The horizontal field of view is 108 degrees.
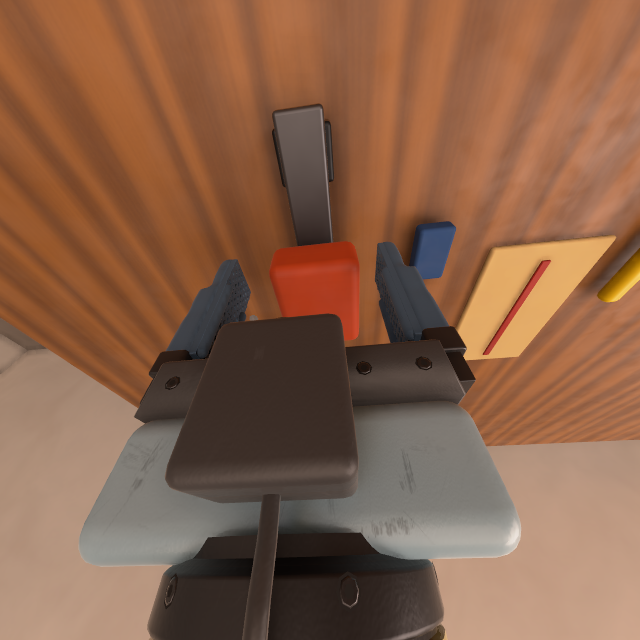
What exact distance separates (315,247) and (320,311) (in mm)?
52

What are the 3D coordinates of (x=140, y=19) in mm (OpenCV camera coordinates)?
(-116, -195, 149)

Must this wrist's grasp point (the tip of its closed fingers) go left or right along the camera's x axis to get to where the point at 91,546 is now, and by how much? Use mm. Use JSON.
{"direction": "left", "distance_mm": 40}

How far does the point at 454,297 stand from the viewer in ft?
1.031

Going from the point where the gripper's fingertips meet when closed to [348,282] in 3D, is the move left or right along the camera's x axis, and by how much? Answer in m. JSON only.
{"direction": "right", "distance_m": 0.029}

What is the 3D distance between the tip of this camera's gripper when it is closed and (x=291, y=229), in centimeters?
11.4

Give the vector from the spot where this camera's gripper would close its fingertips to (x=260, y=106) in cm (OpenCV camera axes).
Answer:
(-3.9, -13.2, 2.4)

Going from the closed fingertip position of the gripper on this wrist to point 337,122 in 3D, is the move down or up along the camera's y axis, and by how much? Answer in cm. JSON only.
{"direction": "up", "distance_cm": 12.6}

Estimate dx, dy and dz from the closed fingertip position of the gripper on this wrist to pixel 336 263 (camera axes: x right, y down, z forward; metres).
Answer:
(0.019, -0.007, 0.012)

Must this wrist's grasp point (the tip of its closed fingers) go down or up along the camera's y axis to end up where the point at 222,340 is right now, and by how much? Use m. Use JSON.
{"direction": "down", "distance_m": 0.039}

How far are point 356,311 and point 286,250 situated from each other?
7.7 centimetres

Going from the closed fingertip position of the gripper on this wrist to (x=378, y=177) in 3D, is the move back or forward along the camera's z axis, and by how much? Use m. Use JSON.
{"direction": "forward", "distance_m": 0.058}

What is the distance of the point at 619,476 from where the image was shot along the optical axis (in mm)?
795

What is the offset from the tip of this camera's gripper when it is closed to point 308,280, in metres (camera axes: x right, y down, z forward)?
(-0.001, 0.004, 0.018)

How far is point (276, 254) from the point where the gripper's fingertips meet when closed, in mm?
45

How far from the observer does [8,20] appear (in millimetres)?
149

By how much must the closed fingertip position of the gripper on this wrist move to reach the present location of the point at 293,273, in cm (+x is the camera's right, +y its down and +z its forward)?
(-1.2, 0.0, 1.5)

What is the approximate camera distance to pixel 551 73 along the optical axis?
6.58 inches

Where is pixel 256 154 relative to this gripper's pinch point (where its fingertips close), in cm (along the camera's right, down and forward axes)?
(-4.8, -11.0, 4.5)

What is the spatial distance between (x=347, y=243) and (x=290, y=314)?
2.95 inches
